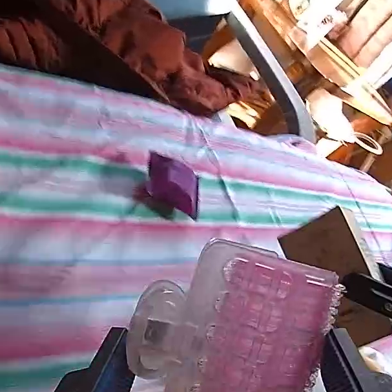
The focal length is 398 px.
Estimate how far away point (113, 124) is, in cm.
39.4
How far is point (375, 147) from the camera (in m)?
1.218
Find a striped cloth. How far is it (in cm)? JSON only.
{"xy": [30, 192], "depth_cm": 28.6}
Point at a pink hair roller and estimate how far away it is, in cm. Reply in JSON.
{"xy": [255, 358], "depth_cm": 10.6}
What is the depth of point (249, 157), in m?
0.529
